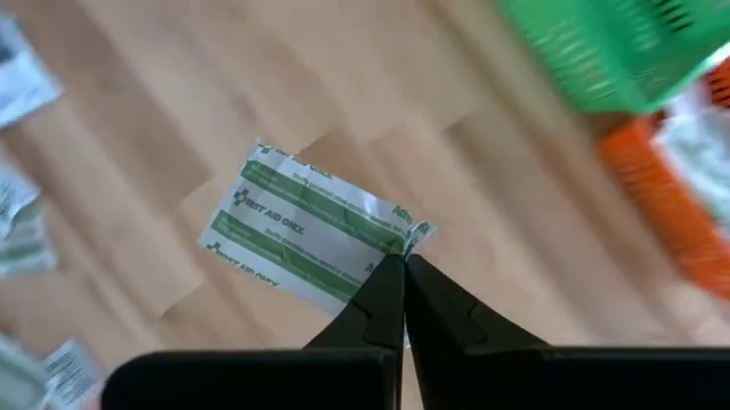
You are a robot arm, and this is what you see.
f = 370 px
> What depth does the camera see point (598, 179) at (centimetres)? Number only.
25.9
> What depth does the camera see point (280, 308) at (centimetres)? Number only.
23.1
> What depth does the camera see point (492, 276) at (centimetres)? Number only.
24.8
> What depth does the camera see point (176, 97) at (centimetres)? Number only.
22.8
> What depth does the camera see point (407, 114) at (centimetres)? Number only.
24.5
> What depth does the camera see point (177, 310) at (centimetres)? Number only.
22.4
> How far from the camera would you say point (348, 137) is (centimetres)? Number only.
24.0
